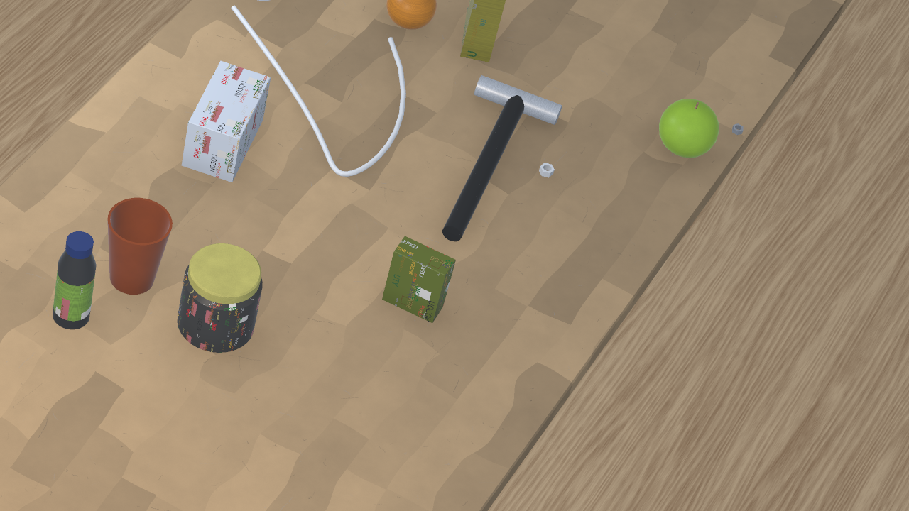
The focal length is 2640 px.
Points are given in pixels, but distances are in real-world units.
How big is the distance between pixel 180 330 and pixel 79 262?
0.513ft

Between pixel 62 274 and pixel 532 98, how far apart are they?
2.349ft

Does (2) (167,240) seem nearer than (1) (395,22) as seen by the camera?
Yes

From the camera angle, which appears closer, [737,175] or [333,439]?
[333,439]

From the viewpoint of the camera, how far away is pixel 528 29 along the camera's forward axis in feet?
11.429

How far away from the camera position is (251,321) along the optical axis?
299.6 centimetres

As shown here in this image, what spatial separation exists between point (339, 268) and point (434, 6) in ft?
1.488

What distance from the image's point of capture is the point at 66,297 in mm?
2955

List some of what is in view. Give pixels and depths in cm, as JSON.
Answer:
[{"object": "bottle", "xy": [74, 282], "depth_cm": 293.4}, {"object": "box", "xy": [418, 279], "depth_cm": 306.2}]

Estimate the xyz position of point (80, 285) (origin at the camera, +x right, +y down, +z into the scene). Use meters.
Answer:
(-0.416, 0.034, 2.940)

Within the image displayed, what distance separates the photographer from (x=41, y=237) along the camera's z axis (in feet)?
10.101

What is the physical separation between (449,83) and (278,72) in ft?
0.725

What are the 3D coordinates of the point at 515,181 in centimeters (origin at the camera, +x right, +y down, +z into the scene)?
(7.5, -9.2, 328.6)

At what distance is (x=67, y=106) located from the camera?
13.418ft

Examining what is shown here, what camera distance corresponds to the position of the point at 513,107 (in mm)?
3339

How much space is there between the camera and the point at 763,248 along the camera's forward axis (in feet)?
13.651

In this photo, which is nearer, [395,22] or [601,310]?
[601,310]

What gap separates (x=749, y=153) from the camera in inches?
169.45
